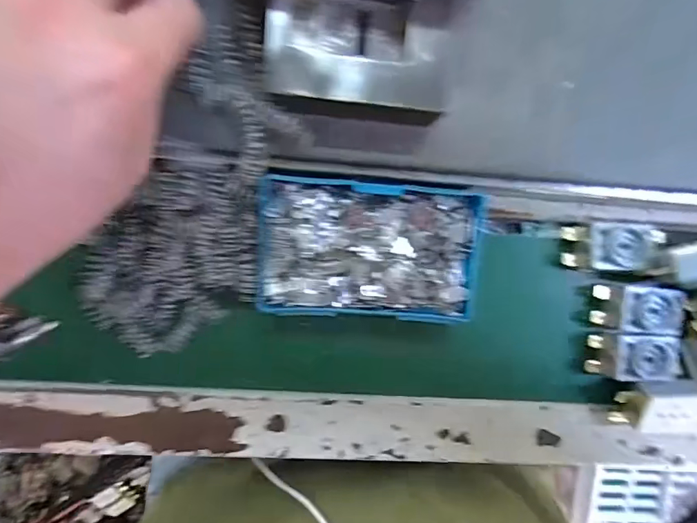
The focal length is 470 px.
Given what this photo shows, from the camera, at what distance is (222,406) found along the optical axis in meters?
0.264

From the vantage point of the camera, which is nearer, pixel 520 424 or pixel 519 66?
pixel 519 66

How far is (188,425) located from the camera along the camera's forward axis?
26.3cm

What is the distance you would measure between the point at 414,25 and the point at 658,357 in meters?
0.225

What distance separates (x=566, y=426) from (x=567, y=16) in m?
0.229

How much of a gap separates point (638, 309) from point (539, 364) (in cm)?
6.3

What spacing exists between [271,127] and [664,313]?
0.792ft

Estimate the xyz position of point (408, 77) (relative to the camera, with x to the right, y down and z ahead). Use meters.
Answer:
(0.027, -0.081, 0.215)

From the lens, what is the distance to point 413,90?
21.6 centimetres

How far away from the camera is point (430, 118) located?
22.4 centimetres

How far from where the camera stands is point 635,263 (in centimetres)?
26.3

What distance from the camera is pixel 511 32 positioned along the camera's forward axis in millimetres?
237

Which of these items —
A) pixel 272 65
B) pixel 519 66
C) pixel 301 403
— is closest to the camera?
pixel 272 65

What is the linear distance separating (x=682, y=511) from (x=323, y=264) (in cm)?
55.4

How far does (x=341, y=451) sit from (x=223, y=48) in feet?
0.733

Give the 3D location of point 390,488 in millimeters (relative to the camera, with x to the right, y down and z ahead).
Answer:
(26, 142, 282)

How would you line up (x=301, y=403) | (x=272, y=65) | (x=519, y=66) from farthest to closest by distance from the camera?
(x=301, y=403), (x=519, y=66), (x=272, y=65)

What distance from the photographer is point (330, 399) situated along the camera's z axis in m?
0.271

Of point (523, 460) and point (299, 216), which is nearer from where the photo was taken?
point (299, 216)

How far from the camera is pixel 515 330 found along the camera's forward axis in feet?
0.946

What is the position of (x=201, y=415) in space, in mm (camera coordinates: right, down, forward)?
(-85, 89, 265)

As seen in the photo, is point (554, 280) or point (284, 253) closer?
point (284, 253)

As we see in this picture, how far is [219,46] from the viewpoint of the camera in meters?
0.222
